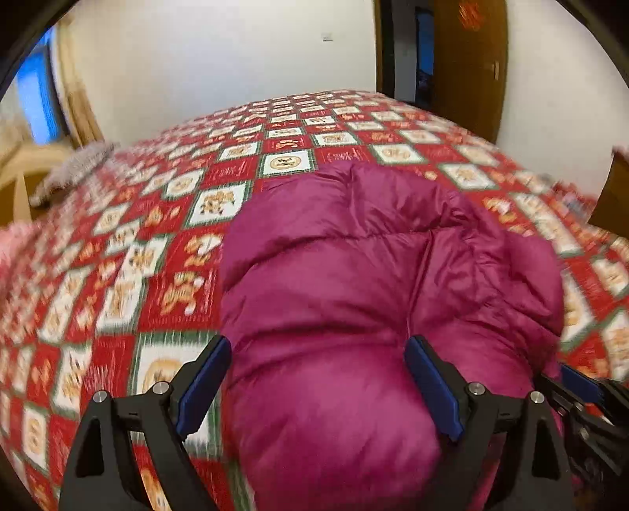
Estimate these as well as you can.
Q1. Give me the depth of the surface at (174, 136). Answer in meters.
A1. 0.712 m.

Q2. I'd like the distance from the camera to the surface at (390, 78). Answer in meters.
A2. 2.572 m.

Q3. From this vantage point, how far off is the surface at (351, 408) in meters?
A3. 0.084 m.

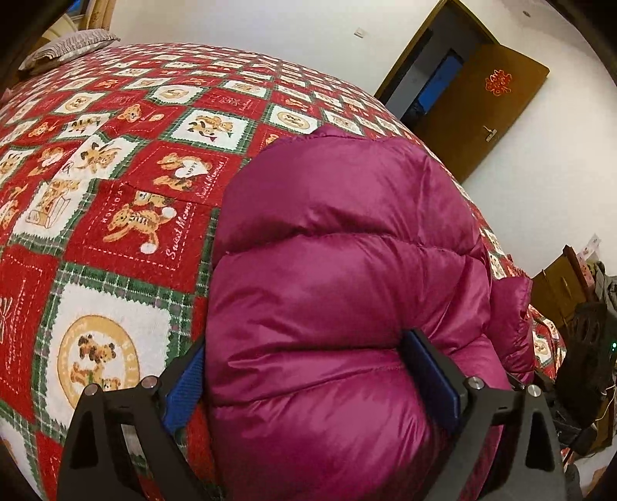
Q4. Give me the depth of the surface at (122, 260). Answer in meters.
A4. 0.104 m.

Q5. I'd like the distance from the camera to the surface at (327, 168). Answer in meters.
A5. 0.093 m.

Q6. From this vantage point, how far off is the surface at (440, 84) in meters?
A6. 2.485 m.

